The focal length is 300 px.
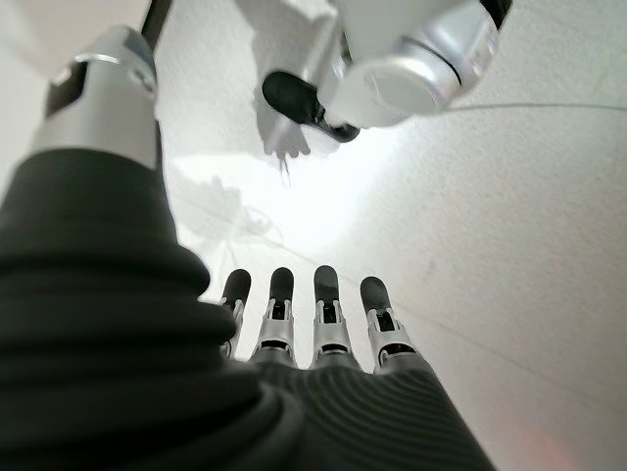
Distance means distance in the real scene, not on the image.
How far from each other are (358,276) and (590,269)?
417 mm

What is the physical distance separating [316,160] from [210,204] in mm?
205

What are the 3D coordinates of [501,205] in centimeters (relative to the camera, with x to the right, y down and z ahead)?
(37.0, -2.0, 55.6)

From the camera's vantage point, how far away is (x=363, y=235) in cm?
56.1

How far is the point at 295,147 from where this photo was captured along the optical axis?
53.5cm

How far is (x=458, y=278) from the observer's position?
57.5cm

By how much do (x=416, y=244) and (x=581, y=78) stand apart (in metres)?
0.381

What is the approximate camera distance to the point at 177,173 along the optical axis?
54.0 cm

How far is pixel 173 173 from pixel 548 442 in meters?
0.893

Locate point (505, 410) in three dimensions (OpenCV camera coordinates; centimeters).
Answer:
(41.6, 37.8, 61.7)

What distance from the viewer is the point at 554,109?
0.533 meters

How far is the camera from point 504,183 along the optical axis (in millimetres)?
550

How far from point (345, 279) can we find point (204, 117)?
0.381m

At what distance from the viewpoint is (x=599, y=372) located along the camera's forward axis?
60.0cm

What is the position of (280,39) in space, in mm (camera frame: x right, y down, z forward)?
(-19, -289, 511)

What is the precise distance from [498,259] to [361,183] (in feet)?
0.936

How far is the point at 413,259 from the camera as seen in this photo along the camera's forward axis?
1.867 feet

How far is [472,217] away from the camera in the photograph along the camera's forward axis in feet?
1.832
